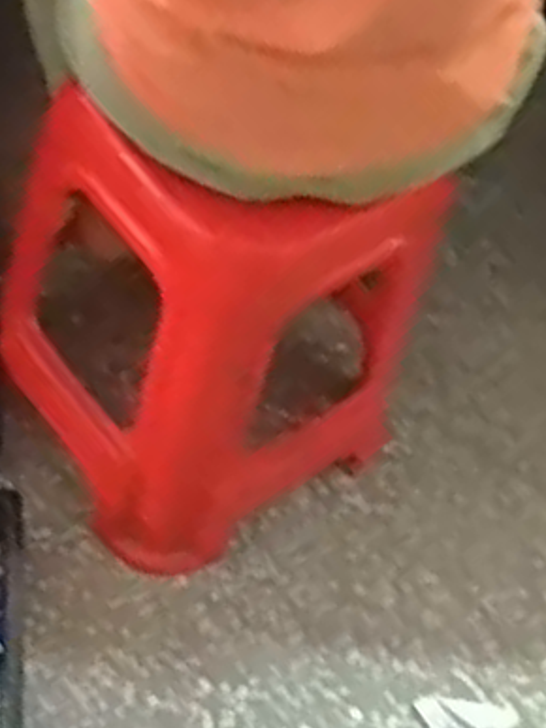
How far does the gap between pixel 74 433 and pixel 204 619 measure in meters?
0.26

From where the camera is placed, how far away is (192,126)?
1191mm

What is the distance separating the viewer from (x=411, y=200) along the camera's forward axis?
4.179 ft

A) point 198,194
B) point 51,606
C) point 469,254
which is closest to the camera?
point 198,194

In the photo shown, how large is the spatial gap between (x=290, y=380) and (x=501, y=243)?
1.175 feet

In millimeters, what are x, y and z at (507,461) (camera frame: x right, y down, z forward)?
(281, 121, 1676)

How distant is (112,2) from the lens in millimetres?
1129

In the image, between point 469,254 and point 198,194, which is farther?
point 469,254

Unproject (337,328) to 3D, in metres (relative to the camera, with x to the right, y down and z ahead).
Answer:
(0.078, -0.041, 1.715)

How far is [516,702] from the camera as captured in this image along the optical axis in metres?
1.48

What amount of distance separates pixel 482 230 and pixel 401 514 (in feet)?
1.43

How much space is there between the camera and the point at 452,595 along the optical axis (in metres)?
1.55

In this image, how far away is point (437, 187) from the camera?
4.206 feet

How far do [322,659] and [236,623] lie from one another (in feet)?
0.34

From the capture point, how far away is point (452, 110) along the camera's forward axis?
117.6 cm

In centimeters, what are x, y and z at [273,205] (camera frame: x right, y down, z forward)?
(-0.1, -13.7, 124.5)

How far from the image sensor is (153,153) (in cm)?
123.2

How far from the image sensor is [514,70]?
3.911ft

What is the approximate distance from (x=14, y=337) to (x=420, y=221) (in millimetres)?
423

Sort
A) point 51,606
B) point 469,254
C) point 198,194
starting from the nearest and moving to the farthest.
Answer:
point 198,194
point 51,606
point 469,254

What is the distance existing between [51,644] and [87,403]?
260 millimetres
